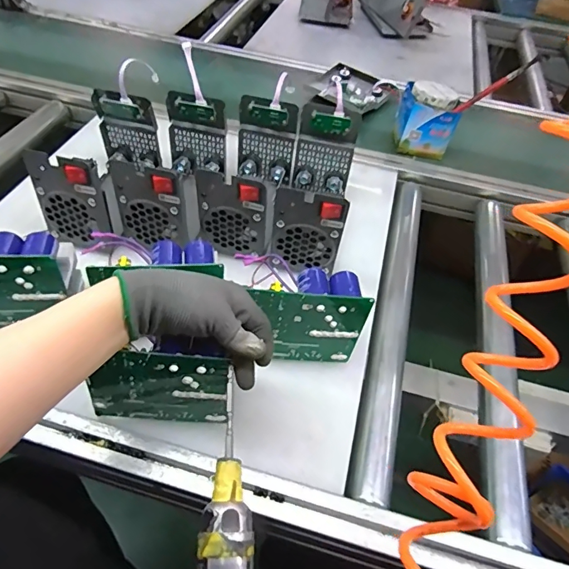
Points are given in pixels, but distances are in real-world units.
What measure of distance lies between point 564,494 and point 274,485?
3.047 feet

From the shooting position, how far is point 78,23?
3.828 feet

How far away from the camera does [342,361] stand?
555mm

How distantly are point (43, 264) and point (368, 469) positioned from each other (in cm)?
42.2

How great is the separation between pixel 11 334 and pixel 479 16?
167.8 centimetres

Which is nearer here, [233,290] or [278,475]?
[233,290]

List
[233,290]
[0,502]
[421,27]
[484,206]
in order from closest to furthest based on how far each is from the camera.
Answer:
1. [233,290]
2. [0,502]
3. [484,206]
4. [421,27]

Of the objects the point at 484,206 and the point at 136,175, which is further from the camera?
the point at 484,206

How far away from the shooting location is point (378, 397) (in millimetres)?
552

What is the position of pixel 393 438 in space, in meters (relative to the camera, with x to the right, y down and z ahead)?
(0.128, 0.182, 0.524)

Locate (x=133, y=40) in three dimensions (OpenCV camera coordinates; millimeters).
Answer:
(-386, -622, 1133)

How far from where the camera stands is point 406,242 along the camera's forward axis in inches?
29.36

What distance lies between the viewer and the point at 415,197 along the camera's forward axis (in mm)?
840

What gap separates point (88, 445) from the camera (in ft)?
1.531

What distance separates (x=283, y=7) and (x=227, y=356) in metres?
1.312

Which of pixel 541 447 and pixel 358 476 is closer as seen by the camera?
pixel 358 476

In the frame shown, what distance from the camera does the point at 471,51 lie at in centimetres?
126.5

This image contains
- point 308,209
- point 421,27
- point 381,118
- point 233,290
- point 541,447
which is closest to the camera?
point 233,290

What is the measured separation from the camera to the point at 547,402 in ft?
2.556

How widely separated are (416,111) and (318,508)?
678 millimetres

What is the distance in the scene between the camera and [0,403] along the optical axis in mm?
316

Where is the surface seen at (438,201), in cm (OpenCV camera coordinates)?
(30.0, -16.2, 86.2)

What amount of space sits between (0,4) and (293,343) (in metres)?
1.274
